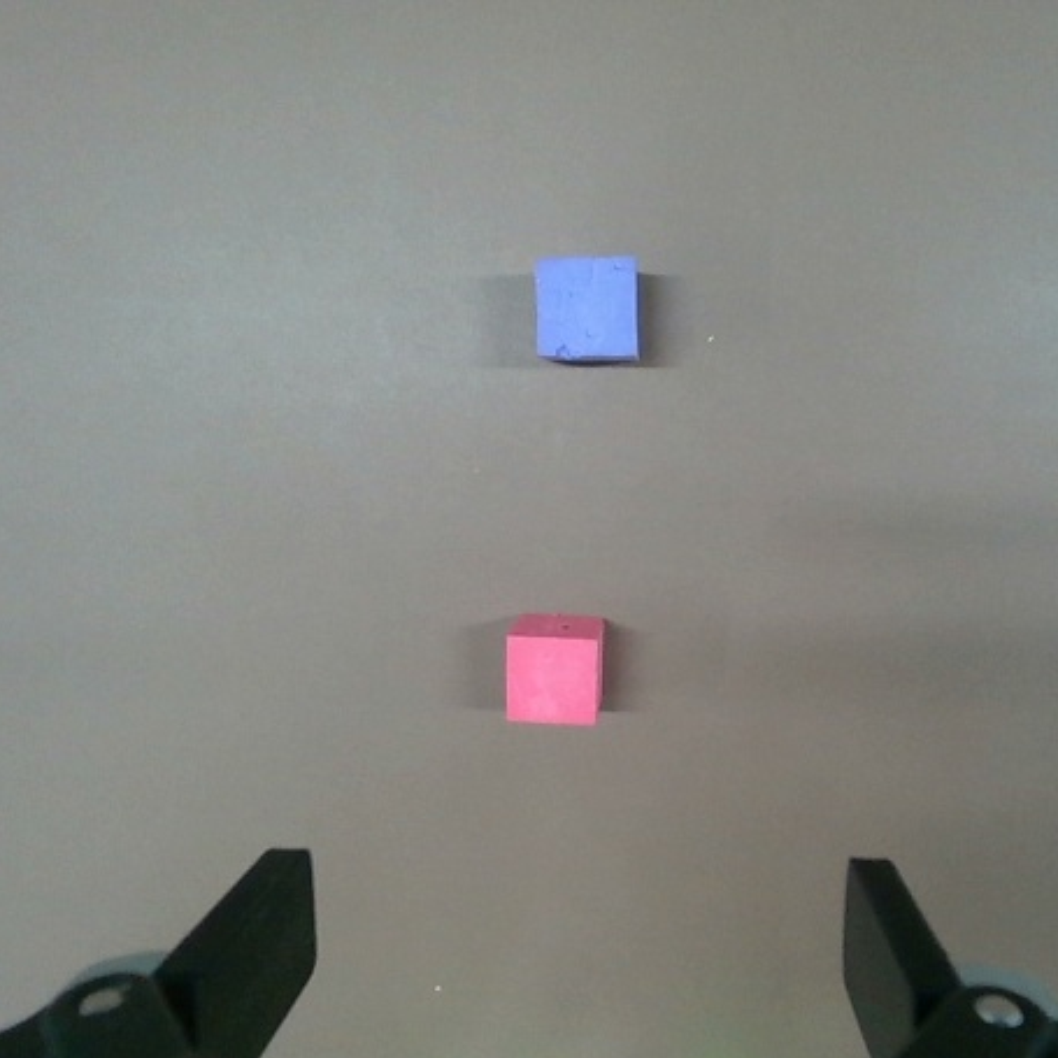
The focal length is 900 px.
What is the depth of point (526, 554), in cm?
63.7
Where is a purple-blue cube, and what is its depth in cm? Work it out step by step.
Position in the image: (587, 291)
Edge pixels: (585, 260), (588, 362)
Size in pixels = sqrt((588 - 585)^2 + (362 - 260)^2) = 102 px
True size ≈ 6.1 cm
Distance = focal length * true size / size in pixels = 900 * 6.1 / 102 = 53.8 cm
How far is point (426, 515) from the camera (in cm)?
63.3
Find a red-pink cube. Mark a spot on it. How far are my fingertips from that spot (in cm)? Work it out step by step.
Where the fingertips would meet: at (580, 908), depth ≈ 16.4 cm
Red-pink cube: at (554, 652), depth ≈ 59.0 cm
Ahead = object depth - fingertip depth = 59.0 - 16.4 = 42.6 cm
Right of the fingertips ≈ -4.4 cm
Down from the fingertips ≈ -0.7 cm
Straight-line distance = sqrt(ahead^2 + right^2 + down^2) = sqrt(42.6^2 + (-4.4)^2 + (-0.7)^2) = 42.8 cm
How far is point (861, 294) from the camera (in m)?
0.602
